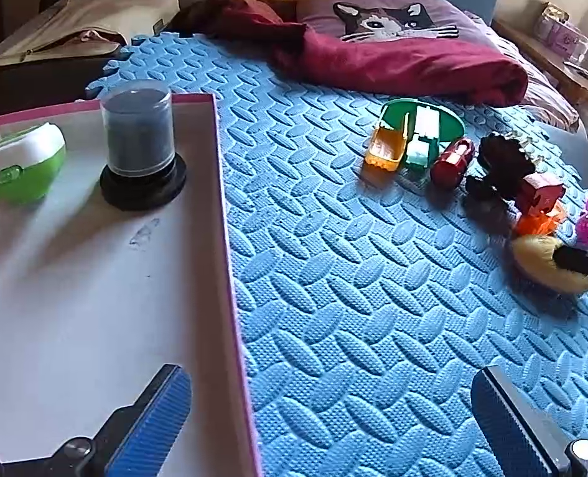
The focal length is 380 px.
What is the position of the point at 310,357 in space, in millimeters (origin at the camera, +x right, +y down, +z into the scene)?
(7, 56, 176)

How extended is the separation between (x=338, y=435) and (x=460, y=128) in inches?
10.73

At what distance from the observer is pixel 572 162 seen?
0.445m

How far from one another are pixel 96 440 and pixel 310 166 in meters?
0.233

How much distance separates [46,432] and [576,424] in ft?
0.930

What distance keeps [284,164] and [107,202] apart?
0.124m

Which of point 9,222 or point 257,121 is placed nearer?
point 9,222

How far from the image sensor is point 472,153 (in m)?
0.295

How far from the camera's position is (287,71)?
37.5 centimetres

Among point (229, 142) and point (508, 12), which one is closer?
point (229, 142)

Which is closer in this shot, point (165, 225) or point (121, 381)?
point (121, 381)

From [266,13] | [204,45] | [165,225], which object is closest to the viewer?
[165,225]

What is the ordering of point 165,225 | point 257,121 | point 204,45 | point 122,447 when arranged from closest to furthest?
point 122,447 < point 165,225 < point 257,121 < point 204,45

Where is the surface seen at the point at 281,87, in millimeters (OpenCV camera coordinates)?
(-14, -148, 353)

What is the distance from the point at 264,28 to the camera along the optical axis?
0.397m

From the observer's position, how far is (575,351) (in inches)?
7.81

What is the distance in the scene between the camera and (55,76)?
371 mm

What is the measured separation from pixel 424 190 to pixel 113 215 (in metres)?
0.220

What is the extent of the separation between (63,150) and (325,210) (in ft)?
0.578

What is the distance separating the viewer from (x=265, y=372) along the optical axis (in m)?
0.168

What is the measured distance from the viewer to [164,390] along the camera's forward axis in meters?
0.095

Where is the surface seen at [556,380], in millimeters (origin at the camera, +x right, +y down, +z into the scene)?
(160, 86, 183)

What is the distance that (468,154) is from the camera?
11.42 inches
